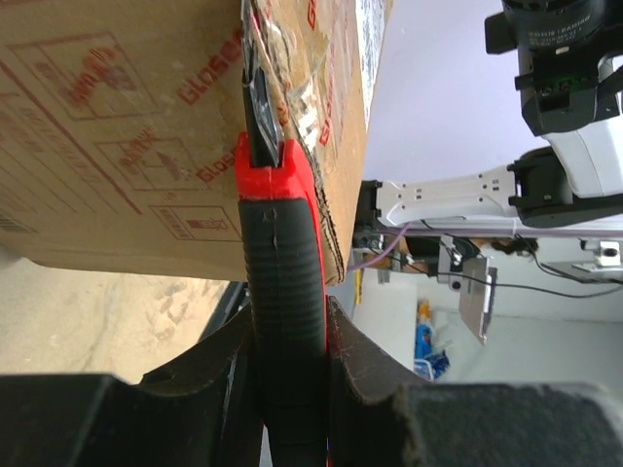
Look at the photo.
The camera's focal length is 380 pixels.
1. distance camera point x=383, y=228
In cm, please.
62.6 cm
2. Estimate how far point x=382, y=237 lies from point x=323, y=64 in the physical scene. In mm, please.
1024 mm
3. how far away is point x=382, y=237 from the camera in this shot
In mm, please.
1113 mm
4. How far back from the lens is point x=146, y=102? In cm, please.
9.5 cm
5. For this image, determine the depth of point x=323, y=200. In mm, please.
121 mm
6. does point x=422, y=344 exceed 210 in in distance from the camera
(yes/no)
no
